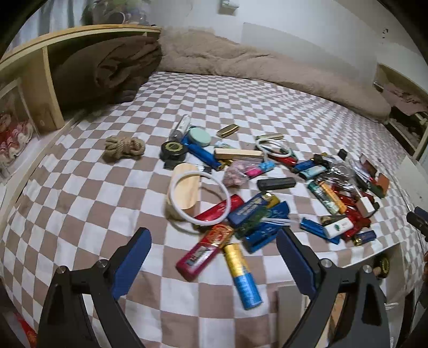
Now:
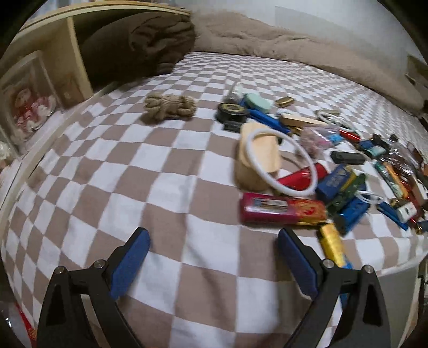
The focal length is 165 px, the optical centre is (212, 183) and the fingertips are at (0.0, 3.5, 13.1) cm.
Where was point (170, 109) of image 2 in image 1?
[124, 150]
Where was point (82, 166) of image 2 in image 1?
[61, 198]
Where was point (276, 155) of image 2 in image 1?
[194, 193]
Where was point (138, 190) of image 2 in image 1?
[102, 220]
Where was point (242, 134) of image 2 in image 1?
[172, 176]
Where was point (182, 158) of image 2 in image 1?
[131, 195]
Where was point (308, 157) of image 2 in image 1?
[226, 191]
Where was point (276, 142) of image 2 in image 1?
[198, 181]
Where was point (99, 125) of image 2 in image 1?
[71, 159]
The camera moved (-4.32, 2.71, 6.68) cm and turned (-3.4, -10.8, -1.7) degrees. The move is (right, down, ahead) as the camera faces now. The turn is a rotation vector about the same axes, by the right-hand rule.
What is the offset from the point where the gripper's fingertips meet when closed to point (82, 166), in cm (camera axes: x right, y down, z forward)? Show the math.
Same point in image 1: (61, 198)
Lens distortion: too large to triangulate
Depth ≈ 15.9 cm
Right of the camera ≈ -16.3 cm
Down from the camera ≈ -2.2 cm
From the fingertips = (right, down, depth) - fingertips = (-16.3, -2.2, 15.9) - (0.0, 3.5, 13.1) = (-16.3, -5.7, 2.8) cm
Would the fingertips close on that exact spot? no
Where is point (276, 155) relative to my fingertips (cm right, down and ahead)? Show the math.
Same point in image 1: (194, 193)
Lens distortion: too large to triangulate
Depth ≈ 14.5 cm
Right of the camera ≈ 6.1 cm
Down from the camera ≈ -2.6 cm
From the fingertips = (right, down, depth) - fingertips = (6.1, -2.6, 14.5) - (0.0, 3.5, 13.1) = (6.1, -6.1, 1.4) cm
Would the fingertips close on that exact spot? no
